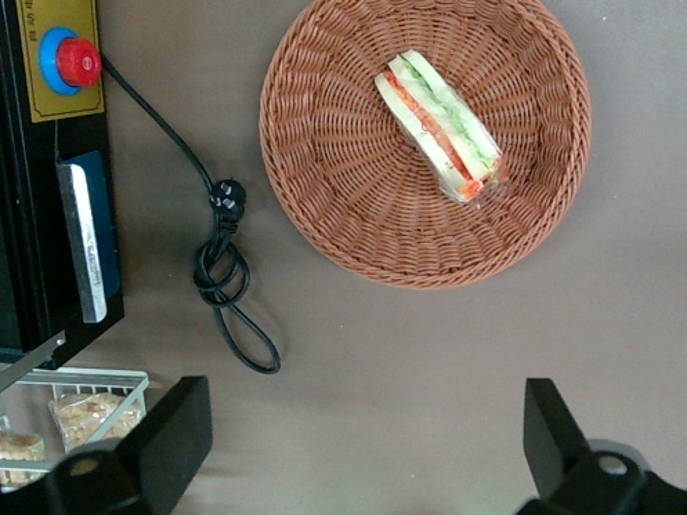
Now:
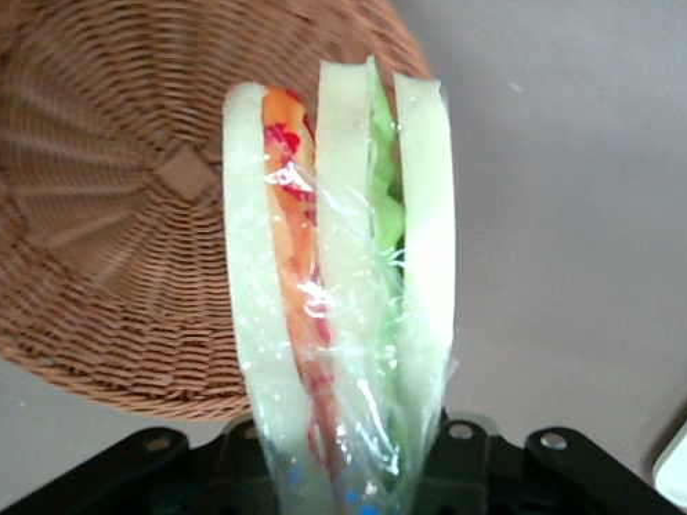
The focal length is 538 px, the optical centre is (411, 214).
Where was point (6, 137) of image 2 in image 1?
[321, 140]
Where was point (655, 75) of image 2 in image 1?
out of view
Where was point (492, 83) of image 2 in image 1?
[589, 21]
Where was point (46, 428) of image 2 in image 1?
[358, 342]
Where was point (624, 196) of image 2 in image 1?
out of view
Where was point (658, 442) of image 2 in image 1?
out of view
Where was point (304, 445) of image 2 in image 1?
moved
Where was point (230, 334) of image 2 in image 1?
[466, 232]
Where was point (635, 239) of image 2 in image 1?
out of view
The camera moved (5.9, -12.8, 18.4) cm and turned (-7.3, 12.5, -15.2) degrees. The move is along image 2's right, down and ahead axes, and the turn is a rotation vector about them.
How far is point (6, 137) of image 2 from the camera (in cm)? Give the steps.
Same point in image 1: (321, 140)
Lens distortion: small
With the camera's turn undone = (321, 140) rotated by (7.3, -12.5, 15.2) degrees = (225, 23)
Parallax in x = 225 - 6 = 219 px
Pixels from centre = 225 - 411 = -186 px
Depth = (focal length * move right - pixels from centre * move ahead) / parallax = (538 * 5.9 - (-186) * 18.4) / 219 = (3174.2 - (-3422.4)) / 219 = 6596.6 / 219 = 30.1 cm
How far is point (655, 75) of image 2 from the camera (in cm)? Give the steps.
Same point in image 1: out of view, so can't triangulate
Depth by eye ~ 30.9 cm
